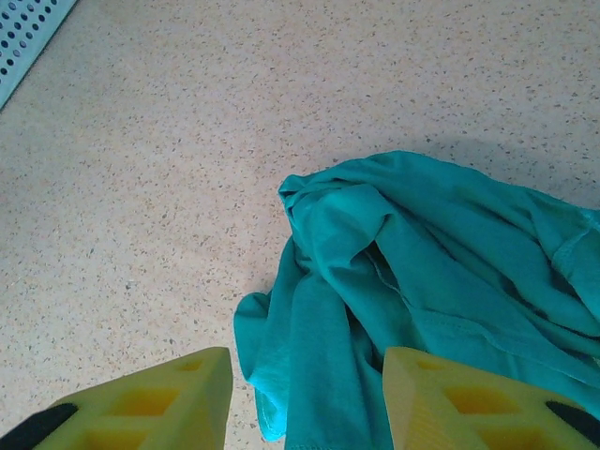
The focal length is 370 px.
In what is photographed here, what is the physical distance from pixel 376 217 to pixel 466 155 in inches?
5.52

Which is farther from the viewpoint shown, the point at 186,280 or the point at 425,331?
the point at 186,280

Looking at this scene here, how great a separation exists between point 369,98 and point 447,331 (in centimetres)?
22.4

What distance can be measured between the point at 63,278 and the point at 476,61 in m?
0.436

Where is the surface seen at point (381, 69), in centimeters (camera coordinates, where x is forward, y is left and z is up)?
(33.6, -7.3, 14.6)

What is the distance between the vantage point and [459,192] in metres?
0.210

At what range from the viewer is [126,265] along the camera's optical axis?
0.345 m

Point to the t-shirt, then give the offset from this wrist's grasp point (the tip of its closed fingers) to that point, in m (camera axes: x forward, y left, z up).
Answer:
(422,282), offset (0.091, -0.059, 0.008)

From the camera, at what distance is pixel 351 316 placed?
0.705ft

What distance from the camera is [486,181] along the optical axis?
21.3 centimetres

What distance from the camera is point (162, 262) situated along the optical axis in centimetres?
33.4

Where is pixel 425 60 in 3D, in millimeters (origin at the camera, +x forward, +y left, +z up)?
(326, -111, 151)

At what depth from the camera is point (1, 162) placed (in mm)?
453

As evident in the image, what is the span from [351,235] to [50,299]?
0.327 m

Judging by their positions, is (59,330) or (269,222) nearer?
(269,222)

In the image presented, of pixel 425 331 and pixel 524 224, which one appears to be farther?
pixel 524 224

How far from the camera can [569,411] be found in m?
0.061

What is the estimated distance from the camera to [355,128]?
12.69 inches
